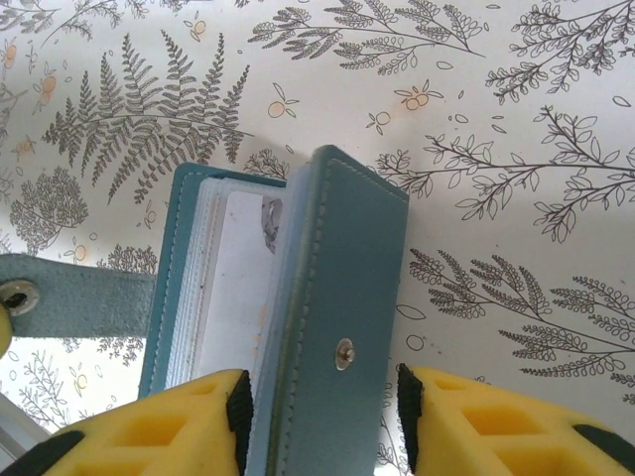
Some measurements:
What's the depth to point column 326, row 298? Give it in m.
Answer: 0.097 m
Which object has the greater depth, point column 591, row 264 or the raised cover near column 342, row 297?
Answer: Point column 591, row 264
What distance separates point column 214, row 347 from the camera? Give it in m.
Answer: 0.121 m
i need the depth for point column 337, row 260
Give it in m.
Answer: 0.099 m
i need the depth for point column 616, row 105
Give it in m.
Answer: 0.127 m
Please estimate how far point column 337, row 260 lies from the raised cover near column 342, row 297. Give it in m.
Answer: 0.011 m
Which of point column 48, row 407 and point column 517, row 313 is at the front, depth-wise?
Answer: Point column 517, row 313
Estimate the distance that separates point column 591, row 264 and point column 214, row 347. Give it in m.
Answer: 0.125 m
